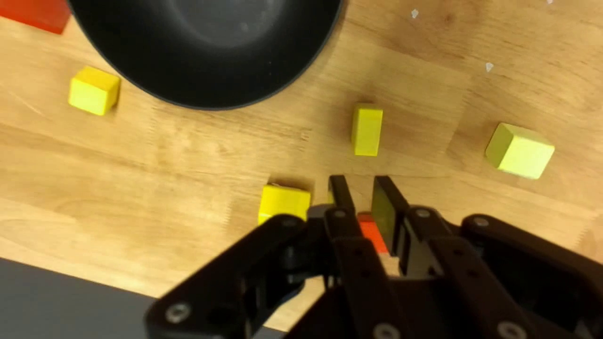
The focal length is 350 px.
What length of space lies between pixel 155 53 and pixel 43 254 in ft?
0.843

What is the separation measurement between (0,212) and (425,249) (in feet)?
1.333

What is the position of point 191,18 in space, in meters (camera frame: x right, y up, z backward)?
(-0.085, 0.117, -0.264)

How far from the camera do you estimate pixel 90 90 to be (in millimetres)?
272

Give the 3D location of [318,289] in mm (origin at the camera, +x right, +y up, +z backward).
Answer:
(15, -121, -353)

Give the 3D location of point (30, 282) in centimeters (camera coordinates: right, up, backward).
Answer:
(-29.0, -11.8, -36.7)

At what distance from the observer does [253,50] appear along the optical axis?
0.268 metres

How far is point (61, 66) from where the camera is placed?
286 millimetres

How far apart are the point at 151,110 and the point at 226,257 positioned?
236mm

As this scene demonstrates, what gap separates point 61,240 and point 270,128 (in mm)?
244

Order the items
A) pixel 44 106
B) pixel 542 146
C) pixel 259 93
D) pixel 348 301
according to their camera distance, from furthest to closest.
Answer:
pixel 44 106 → pixel 542 146 → pixel 259 93 → pixel 348 301

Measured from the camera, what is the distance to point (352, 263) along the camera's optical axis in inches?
3.61

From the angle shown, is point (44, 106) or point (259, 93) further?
point (44, 106)

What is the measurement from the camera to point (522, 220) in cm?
31.6

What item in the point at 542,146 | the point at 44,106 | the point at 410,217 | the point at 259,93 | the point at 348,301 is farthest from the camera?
the point at 44,106

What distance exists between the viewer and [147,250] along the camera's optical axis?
0.345m

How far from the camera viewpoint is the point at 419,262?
0.363 feet

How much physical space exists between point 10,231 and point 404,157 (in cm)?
39.0

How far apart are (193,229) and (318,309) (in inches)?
10.78

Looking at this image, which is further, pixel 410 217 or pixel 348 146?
pixel 348 146

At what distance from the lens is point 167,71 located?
9.57 inches

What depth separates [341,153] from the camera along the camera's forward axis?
0.302 m
